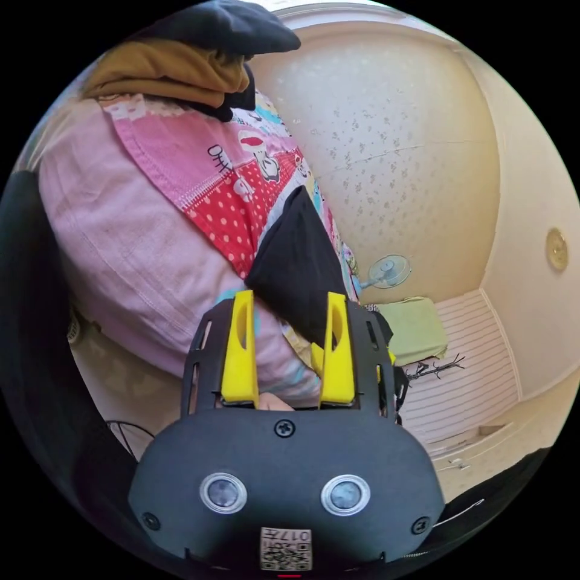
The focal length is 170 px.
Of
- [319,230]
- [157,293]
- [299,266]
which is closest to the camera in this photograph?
[157,293]

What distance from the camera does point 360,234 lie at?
1.830 metres

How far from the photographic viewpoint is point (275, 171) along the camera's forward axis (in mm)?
493

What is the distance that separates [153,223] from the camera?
125 mm

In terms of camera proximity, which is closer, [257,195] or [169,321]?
[169,321]

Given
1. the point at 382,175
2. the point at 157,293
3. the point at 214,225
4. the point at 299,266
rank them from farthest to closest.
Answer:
the point at 382,175 > the point at 299,266 > the point at 214,225 > the point at 157,293

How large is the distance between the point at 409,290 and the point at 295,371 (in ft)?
8.799

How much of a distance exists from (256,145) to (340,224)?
1559mm

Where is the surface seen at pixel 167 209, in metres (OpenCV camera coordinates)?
(-0.133, -0.092, 0.137)

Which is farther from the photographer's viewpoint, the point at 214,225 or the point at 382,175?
the point at 382,175

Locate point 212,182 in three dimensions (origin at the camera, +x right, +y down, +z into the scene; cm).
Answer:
(-11.5, -16.6, 19.8)

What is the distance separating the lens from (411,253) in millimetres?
1860

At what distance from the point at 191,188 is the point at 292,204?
0.260 metres

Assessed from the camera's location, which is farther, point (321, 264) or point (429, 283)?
point (429, 283)

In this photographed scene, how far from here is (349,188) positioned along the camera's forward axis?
58.80 inches

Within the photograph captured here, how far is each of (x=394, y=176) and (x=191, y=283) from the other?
2.036 metres

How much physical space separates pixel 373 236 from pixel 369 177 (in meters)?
0.692

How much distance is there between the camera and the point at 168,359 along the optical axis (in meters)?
0.182

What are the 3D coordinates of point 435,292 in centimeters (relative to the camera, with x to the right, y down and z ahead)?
(240.2, -6.5, 221.9)

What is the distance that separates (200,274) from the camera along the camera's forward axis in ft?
0.580

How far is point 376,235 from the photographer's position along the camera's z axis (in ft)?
5.913

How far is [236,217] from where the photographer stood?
24.0 cm

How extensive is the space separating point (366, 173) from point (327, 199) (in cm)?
50.6
